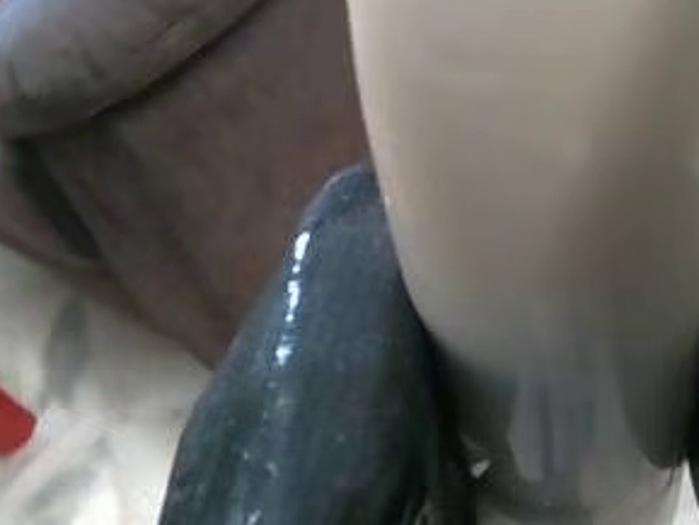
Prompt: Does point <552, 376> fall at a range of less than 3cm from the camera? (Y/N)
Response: N.

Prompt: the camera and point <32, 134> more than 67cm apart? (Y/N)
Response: Y.

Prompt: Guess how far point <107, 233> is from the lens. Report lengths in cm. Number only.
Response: 103.0

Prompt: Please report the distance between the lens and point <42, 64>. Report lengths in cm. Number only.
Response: 84.7

